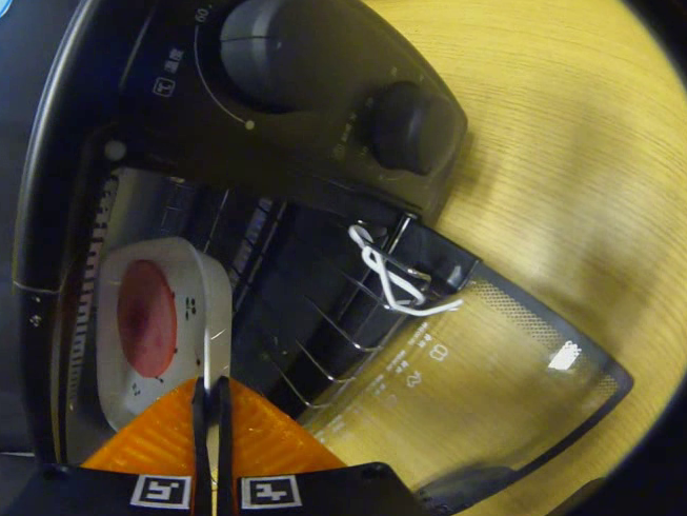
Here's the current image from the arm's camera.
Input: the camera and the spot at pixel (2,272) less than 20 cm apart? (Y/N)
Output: N
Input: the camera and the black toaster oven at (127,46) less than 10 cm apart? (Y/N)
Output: Y
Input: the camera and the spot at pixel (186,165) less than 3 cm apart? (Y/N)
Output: N
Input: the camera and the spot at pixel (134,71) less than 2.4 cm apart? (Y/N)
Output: N
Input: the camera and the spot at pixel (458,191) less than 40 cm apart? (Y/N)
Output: Y
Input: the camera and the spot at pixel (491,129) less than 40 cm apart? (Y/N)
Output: Y
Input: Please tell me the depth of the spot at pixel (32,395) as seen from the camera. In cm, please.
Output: The depth is 7.7 cm.
